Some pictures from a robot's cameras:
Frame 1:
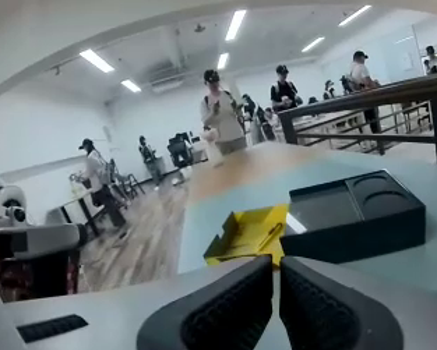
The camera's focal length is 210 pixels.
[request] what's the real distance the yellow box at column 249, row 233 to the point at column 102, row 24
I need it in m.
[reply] 2.02 metres.
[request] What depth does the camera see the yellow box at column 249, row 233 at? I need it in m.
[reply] 0.53 metres.
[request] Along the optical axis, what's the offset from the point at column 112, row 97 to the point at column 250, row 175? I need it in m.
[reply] -4.38 metres.
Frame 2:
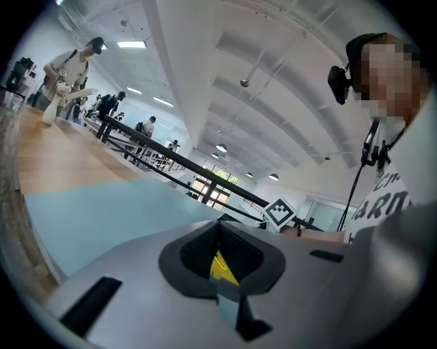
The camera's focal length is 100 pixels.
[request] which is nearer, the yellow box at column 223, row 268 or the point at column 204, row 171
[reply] The yellow box at column 223, row 268.
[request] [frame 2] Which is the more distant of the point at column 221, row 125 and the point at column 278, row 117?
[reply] The point at column 221, row 125.
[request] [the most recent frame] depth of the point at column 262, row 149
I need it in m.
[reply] 5.15 metres.
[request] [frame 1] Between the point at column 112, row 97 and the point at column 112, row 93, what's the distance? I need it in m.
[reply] 0.07 metres.
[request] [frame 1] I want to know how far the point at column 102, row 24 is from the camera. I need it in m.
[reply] 1.51 metres.
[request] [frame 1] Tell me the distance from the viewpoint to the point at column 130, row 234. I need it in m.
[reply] 3.08 metres.
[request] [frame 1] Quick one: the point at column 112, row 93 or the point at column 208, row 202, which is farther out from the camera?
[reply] The point at column 112, row 93.
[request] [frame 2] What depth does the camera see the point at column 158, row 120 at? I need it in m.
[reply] 4.36 metres.
